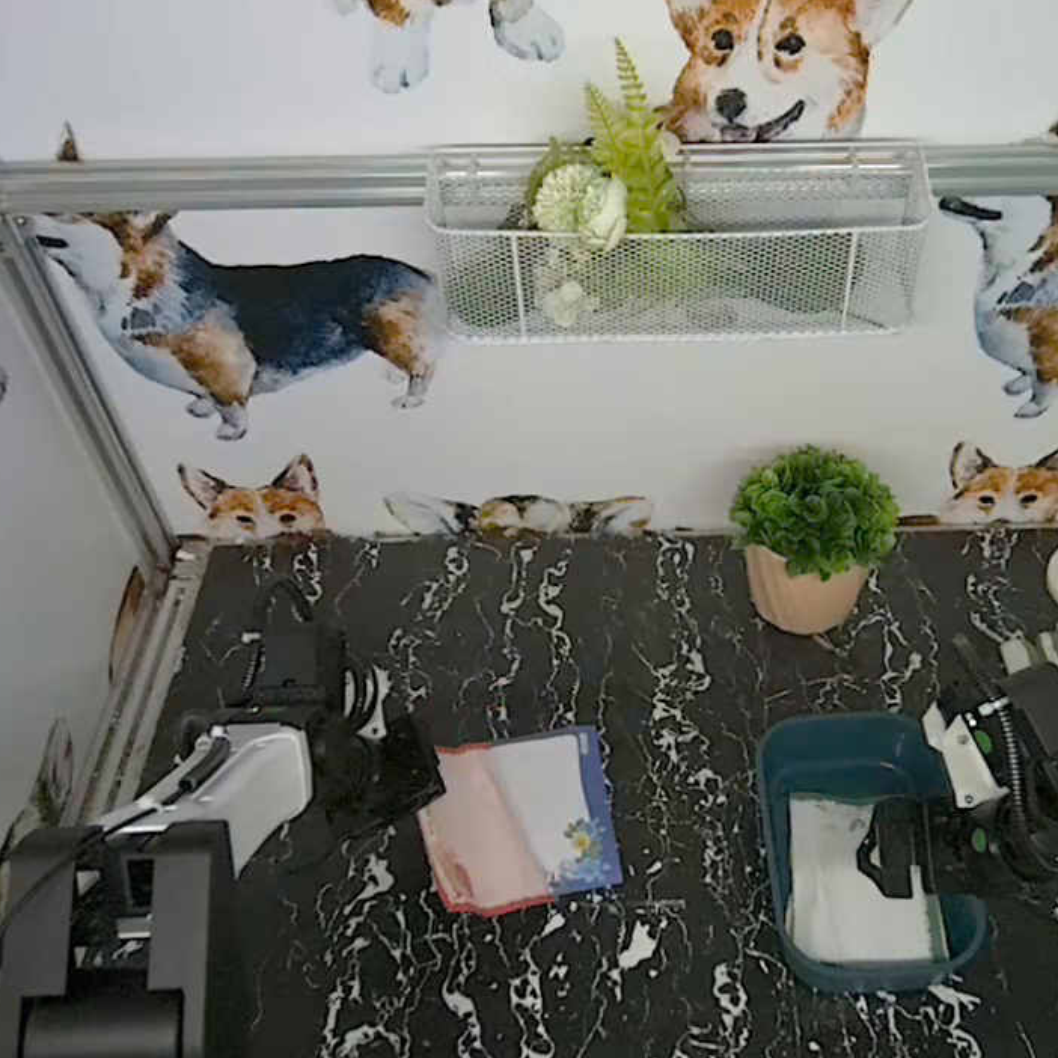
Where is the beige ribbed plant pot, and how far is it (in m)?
(788, 599), 1.099 m
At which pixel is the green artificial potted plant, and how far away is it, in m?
(820, 511), 1.018 m
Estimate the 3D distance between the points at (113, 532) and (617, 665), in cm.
56.6
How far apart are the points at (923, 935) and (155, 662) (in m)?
0.803
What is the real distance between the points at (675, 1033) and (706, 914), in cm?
10.5
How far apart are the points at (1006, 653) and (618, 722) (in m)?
0.395
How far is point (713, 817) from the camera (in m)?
1.016
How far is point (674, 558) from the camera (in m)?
1.228
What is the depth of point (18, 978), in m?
0.495
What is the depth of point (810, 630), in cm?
114.5
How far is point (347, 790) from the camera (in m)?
0.826
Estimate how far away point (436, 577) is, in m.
1.210
